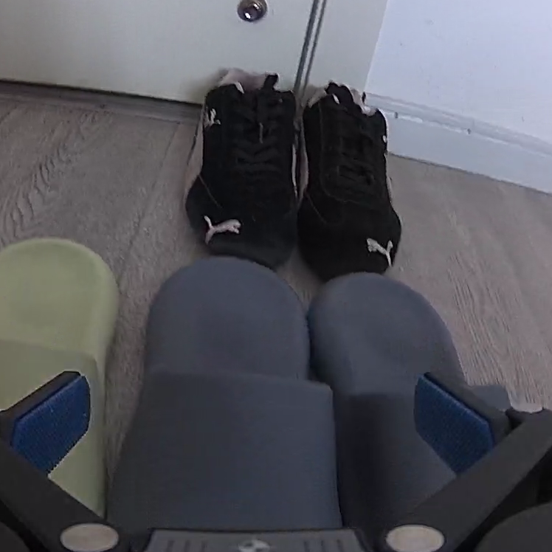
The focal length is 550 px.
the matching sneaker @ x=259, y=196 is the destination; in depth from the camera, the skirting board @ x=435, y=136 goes closer
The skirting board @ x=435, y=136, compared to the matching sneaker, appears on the right side in the image.
